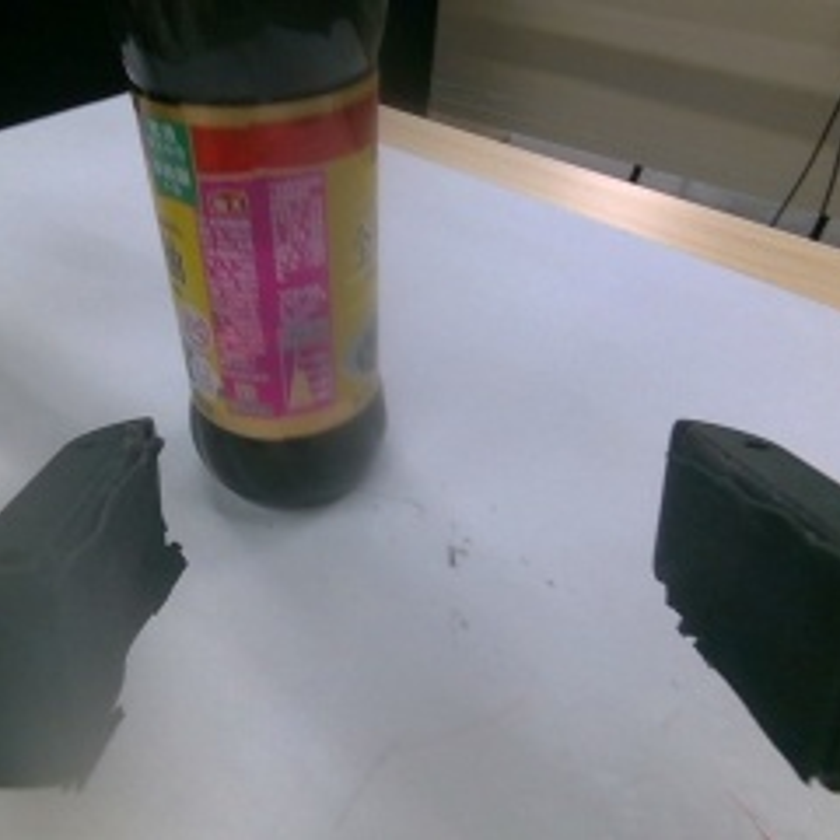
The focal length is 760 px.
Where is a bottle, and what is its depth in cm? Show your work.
Pixel: (278, 285)
Edge pixels: (166, 253), (376, 253)
Apparent span = 376 - 166 = 210 px
Actual span ≈ 5.6 cm
Distance from the camera = focal length * actual span / apparent span = 760 * 5.6 / 210 = 20.3 cm
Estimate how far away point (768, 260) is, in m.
0.41
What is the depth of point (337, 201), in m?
0.19
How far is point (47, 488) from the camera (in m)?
0.08
